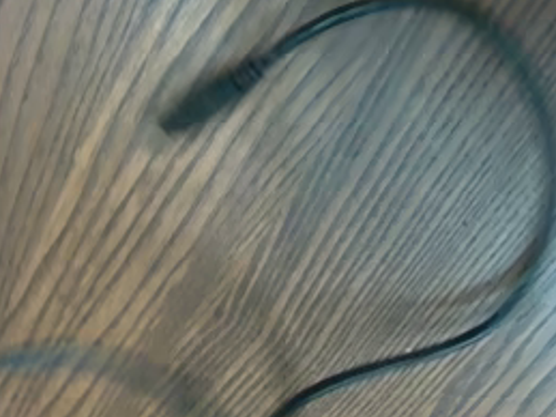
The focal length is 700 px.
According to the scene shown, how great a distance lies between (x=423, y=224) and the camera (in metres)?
0.242

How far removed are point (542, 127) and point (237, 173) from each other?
0.336ft

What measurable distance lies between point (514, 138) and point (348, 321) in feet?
0.298

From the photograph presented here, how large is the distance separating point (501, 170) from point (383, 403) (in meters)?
0.107

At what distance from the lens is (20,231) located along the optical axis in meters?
0.274

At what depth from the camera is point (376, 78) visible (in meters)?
0.224

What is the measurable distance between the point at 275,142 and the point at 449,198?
62 mm

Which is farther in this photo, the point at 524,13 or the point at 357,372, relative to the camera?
the point at 357,372

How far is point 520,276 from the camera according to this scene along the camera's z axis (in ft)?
0.801

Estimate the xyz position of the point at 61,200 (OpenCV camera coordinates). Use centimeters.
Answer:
(-8.2, -0.3, 26.5)

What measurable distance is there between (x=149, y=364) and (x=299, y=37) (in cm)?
15.0

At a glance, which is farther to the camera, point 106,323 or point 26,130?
point 106,323

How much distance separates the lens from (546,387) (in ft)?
0.857

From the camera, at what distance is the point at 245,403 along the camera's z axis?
0.954ft

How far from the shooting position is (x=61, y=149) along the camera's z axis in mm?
256

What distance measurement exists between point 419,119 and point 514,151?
0.032 m

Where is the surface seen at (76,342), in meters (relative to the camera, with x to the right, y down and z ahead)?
(-0.085, 0.057, 0.293)

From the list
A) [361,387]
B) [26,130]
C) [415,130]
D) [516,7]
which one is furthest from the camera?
[361,387]

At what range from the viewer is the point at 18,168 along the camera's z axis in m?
0.263

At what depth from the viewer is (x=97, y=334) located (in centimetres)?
28.9

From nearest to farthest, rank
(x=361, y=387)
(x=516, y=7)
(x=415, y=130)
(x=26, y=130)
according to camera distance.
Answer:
1. (x=516, y=7)
2. (x=415, y=130)
3. (x=26, y=130)
4. (x=361, y=387)

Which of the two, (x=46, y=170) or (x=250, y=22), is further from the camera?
(x=46, y=170)

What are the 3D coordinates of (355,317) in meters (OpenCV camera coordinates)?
(0.029, 0.041, 0.263)
